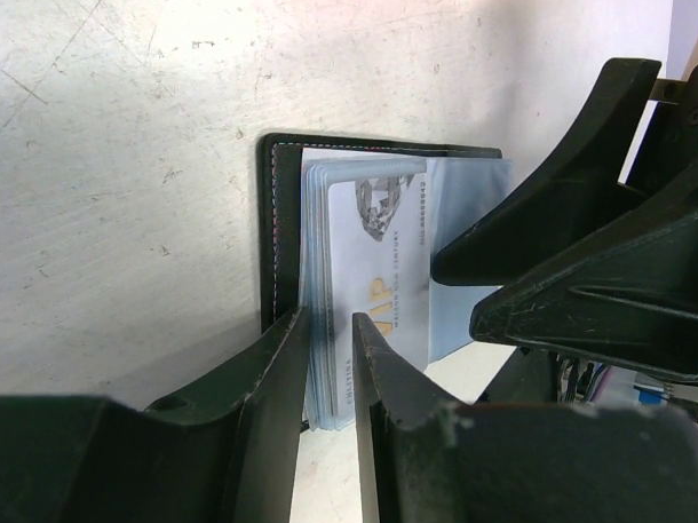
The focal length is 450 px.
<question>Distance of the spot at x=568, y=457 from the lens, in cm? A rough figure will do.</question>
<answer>3 cm</answer>
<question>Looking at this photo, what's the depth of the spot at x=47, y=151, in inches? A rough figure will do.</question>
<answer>4 in</answer>
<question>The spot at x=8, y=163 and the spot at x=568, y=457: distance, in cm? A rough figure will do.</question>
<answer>11 cm</answer>
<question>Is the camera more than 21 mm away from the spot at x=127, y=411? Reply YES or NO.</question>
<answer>YES</answer>
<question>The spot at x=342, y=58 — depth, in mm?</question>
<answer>154 mm</answer>
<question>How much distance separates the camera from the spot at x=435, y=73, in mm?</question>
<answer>194 mm</answer>
